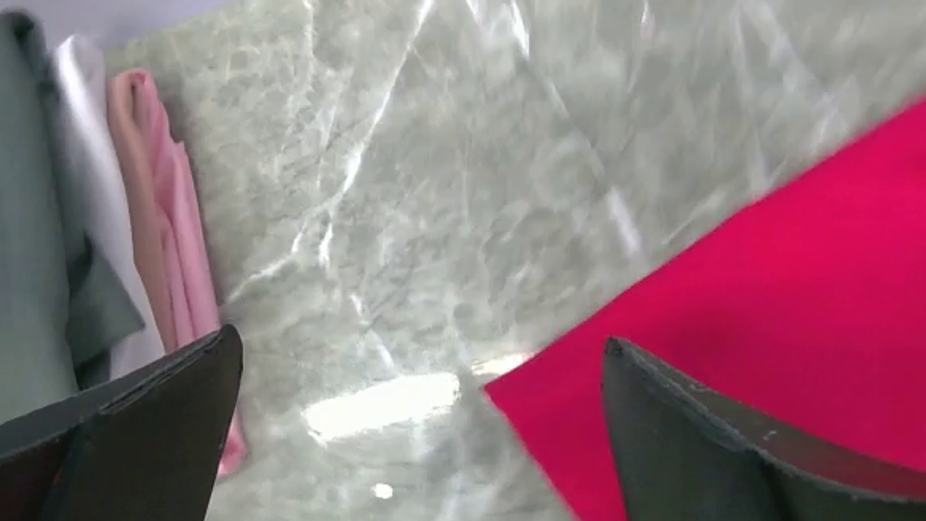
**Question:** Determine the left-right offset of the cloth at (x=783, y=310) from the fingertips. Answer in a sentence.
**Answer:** Centering the tool tip on the cloth at (x=783, y=310) calls for a sideways translation of 14.7 cm right.

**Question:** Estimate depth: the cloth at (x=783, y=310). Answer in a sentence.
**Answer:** The cloth at (x=783, y=310) lies at roughly 25.8 cm from the camera.

